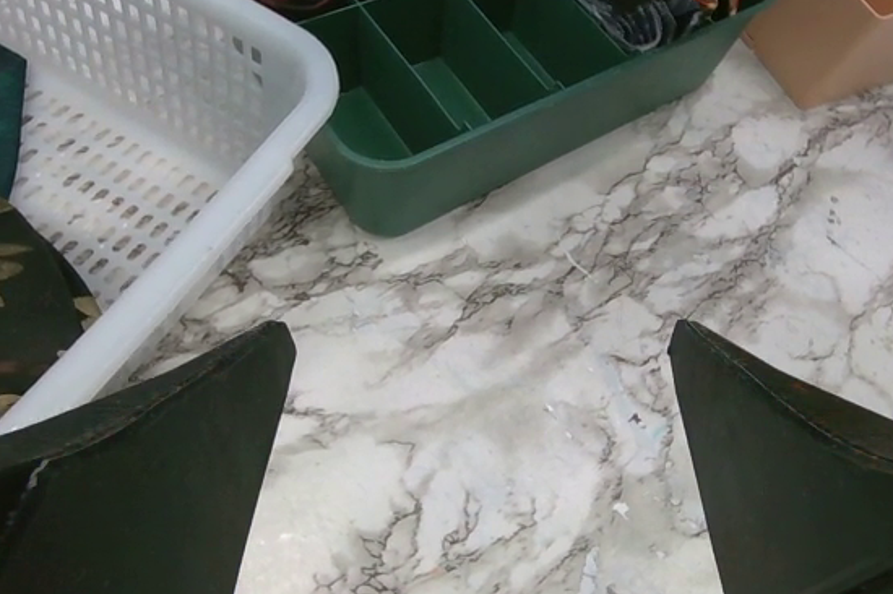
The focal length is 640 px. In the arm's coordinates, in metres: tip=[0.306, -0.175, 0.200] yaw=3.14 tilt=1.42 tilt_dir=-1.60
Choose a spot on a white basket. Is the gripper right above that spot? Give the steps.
White basket: at (174, 101)
Where the gripper would land: (428, 492)
Gap right in the picture ≈ -0.150 m
Gap up in the picture ≈ 0.186 m
Picture right, in the arm's axes = (cos(yaw), sin(yaw)) = (cos(3.14), sin(3.14)) = (-1.000, 0.002)
Picture up, in the arm's axes = (-sin(yaw), cos(yaw)) = (-0.002, -1.000)
Move = gap right × picture right + gap up × picture up = -0.150 × (-1.000, 0.002) + 0.186 × (-0.002, -1.000) = (0.150, -0.186) m
New position = tip + move = (0.306, -0.175) + (0.150, -0.186) = (0.456, -0.361) m
Distance to move = √(0.150² + (-0.186)²) = 0.239 m
Lined up (within 0.02 m)? 0.239 ≥ 0.02, so no
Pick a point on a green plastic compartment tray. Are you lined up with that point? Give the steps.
Green plastic compartment tray: at (478, 73)
Where the gripper would land: (428, 492)
Gap right in the picture ≈ 0.014 m
Gap up in the picture ≈ 0.248 m
Picture right, in the arm's axes = (cos(yaw), sin(yaw)) = (cos(3.14), sin(3.14)) = (-1.000, 0.002)
Picture up, in the arm's axes = (-sin(yaw), cos(yaw)) = (-0.002, -1.000)
Move = gap right × picture right + gap up × picture up = 0.014 × (-1.000, 0.002) + 0.248 × (-0.002, -1.000) = (-0.014, -0.248) m
New position = tip + move = (0.306, -0.175) + (-0.014, -0.248) = (0.292, -0.423) m
Distance to move = √((-0.014)² + (-0.248)²) = 0.248 m
Lined up (within 0.02 m)? 0.248 ≥ 0.02, so no
